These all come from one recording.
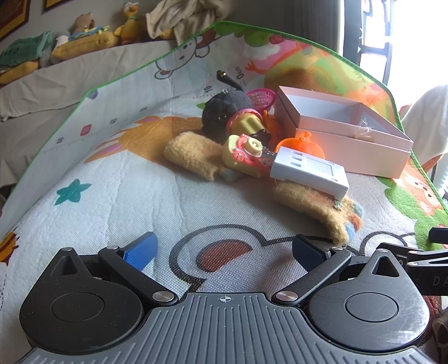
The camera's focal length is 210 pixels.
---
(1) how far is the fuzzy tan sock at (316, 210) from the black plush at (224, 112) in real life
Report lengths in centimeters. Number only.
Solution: 17.5
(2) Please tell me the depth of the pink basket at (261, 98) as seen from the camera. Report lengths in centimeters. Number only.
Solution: 39.9
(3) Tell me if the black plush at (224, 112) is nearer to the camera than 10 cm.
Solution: no
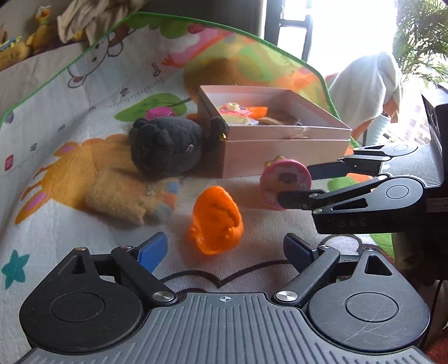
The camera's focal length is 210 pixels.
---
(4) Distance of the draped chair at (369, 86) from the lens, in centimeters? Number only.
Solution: 85.8
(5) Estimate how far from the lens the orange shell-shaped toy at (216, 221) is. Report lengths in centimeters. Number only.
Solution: 14.5
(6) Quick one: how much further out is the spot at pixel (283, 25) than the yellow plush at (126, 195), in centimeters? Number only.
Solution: 223.3
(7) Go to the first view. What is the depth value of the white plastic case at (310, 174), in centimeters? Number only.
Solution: 17.5
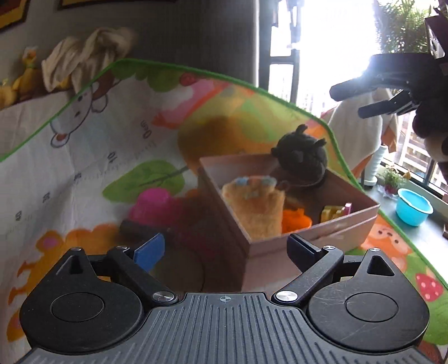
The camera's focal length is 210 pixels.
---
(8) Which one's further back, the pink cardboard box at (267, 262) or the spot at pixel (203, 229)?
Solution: spot at pixel (203, 229)
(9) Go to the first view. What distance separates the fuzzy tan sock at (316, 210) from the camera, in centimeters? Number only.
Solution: 16.1
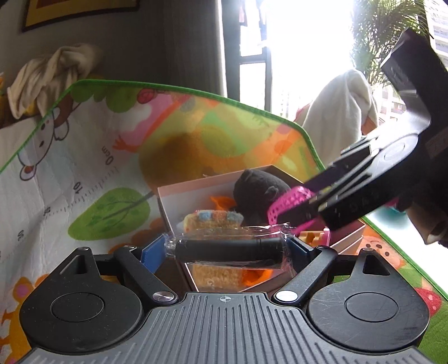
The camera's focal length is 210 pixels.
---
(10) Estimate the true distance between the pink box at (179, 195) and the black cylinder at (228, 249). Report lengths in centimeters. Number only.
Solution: 18.1
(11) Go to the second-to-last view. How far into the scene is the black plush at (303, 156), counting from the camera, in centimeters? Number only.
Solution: 27.8
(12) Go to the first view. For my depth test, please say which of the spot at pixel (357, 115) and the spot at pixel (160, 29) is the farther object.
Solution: spot at pixel (160, 29)
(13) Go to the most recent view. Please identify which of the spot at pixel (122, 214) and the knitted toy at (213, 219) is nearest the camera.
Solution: knitted toy at (213, 219)
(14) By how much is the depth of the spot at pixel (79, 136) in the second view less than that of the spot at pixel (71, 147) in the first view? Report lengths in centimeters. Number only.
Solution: 17.5
